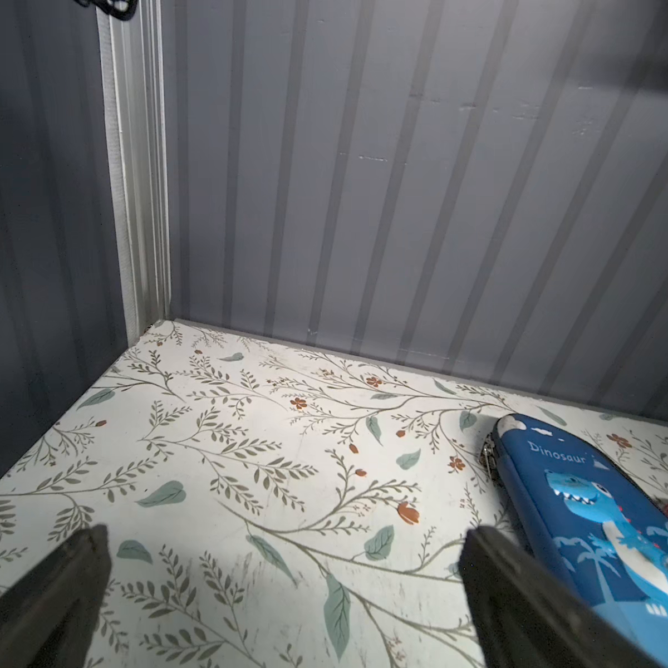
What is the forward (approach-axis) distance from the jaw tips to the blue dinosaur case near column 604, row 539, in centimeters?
8.9 centimeters.
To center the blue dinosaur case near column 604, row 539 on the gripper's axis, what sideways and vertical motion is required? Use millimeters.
200 millimeters right, 121 millimeters down.
